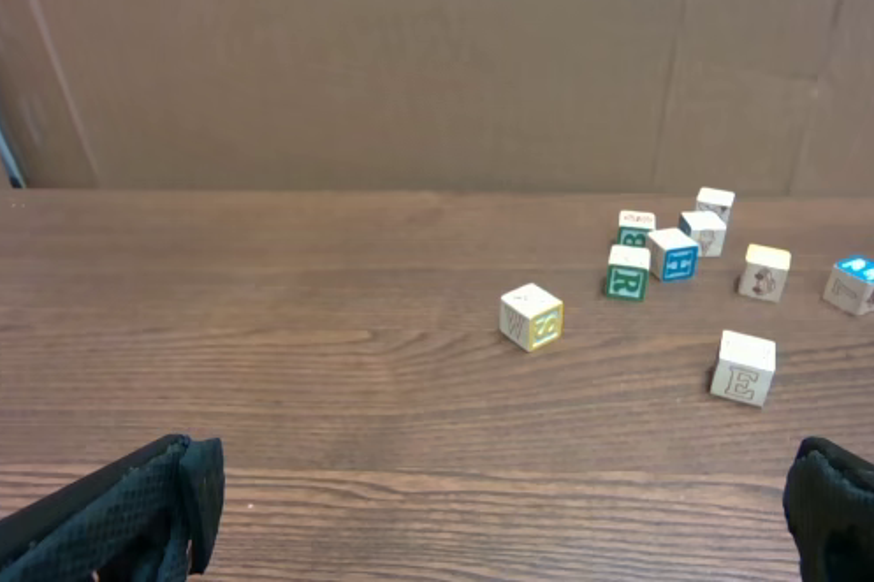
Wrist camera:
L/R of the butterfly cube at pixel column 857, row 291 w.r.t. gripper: right
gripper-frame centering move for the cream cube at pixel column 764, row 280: right: 214 mm, down: 127 mm
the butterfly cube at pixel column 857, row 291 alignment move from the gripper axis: right: 274 mm, down: 125 mm
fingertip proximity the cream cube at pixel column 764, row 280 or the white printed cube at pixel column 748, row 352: the white printed cube
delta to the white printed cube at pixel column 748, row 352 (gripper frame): right: 158 mm, down: 121 mm, forward: 210 mm
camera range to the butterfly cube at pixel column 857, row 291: 413 mm
